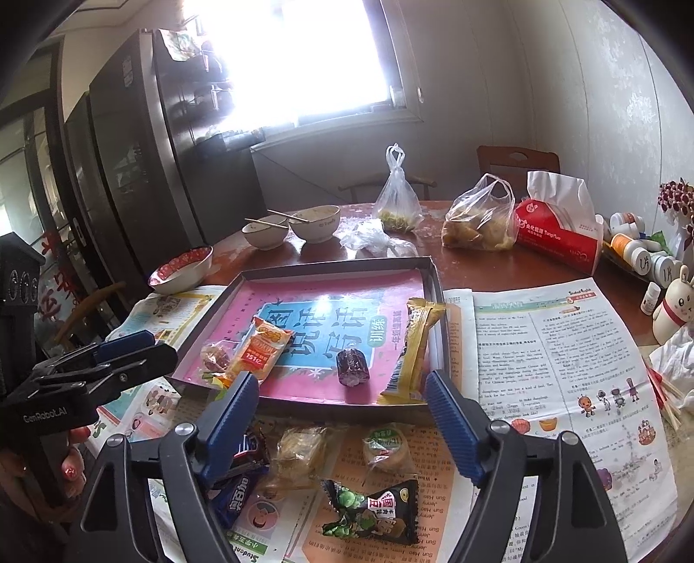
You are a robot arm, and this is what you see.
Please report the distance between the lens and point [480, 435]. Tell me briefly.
I'd say 7 cm.

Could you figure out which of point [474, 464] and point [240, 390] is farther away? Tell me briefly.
Point [240, 390] lies farther out.

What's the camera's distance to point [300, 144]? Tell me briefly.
I'd estimate 120 cm.

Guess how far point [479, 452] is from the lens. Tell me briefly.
I'd estimate 6 cm.

